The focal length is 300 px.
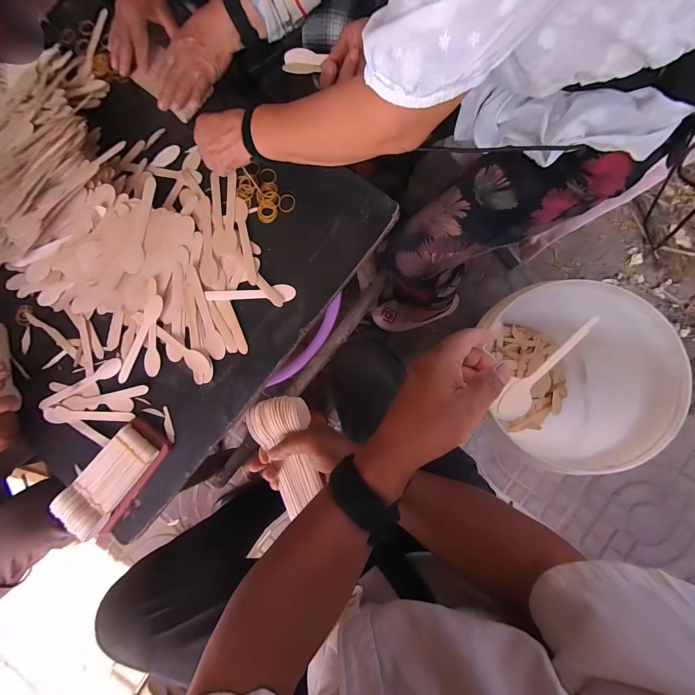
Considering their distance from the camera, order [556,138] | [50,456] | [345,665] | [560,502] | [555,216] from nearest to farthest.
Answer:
[345,665] < [556,138] < [555,216] < [50,456] < [560,502]

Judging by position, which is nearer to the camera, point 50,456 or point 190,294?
point 190,294

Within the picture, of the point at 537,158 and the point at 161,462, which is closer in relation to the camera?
the point at 537,158

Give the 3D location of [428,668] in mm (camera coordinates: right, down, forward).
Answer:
(60, 237, 220)

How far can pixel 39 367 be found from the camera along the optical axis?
53.9 centimetres

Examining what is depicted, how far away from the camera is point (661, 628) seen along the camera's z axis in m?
0.185

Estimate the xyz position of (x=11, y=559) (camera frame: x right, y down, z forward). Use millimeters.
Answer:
(-638, 403, 565)

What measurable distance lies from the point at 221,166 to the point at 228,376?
0.324 meters

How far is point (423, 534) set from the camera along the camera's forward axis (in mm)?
311

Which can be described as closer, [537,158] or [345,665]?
[345,665]

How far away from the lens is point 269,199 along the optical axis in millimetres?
500

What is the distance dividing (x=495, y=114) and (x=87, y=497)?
834 mm

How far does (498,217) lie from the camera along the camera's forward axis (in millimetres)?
435

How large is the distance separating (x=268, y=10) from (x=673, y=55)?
0.545m

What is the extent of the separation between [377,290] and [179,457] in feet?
1.636

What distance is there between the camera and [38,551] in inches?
23.79

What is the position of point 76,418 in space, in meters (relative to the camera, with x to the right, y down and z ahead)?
(-0.460, 0.121, 0.505)

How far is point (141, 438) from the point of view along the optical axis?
1.551 ft

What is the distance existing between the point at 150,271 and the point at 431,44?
18.92 inches

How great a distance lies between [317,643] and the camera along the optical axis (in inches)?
9.42

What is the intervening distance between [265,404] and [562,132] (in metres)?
0.516

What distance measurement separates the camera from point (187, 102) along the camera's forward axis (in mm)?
517

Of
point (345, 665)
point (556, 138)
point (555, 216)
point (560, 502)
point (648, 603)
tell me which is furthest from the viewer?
point (560, 502)
